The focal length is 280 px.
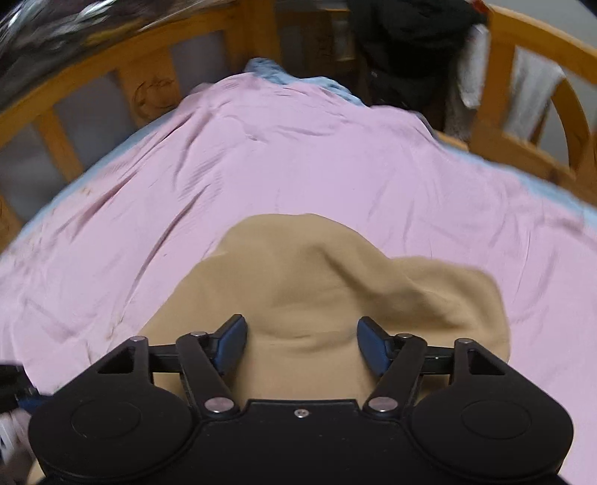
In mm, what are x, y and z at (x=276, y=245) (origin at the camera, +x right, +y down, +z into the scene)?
(-15, -7, 157)

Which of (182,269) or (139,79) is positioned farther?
(139,79)

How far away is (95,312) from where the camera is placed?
0.219 meters

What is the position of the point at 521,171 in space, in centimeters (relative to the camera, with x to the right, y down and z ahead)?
(33.5, -13.3, 31.7)

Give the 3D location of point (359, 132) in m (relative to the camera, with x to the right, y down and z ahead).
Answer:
(0.075, -0.169, 0.344)

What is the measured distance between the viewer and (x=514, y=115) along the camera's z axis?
0.528 meters

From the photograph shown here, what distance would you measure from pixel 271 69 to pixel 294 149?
13.32 inches

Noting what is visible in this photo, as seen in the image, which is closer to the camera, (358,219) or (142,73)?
(358,219)

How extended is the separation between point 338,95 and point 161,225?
34.6 cm

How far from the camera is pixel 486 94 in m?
0.296

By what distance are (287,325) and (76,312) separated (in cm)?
24.6

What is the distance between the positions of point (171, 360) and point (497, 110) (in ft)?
1.556

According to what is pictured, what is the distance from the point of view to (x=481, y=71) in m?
0.497

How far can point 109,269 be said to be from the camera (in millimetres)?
250

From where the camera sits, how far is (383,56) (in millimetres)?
592

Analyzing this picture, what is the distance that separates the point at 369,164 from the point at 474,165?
14.6 centimetres

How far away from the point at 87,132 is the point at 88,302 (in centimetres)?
39.8

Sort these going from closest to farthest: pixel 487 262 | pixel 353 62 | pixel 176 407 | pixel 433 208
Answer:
pixel 176 407, pixel 487 262, pixel 433 208, pixel 353 62

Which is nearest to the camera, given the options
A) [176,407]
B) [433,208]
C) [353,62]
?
[176,407]

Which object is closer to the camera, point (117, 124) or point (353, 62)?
point (117, 124)

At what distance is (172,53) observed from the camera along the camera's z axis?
421mm

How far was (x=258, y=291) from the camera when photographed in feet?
0.474

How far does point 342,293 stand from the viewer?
0.140m
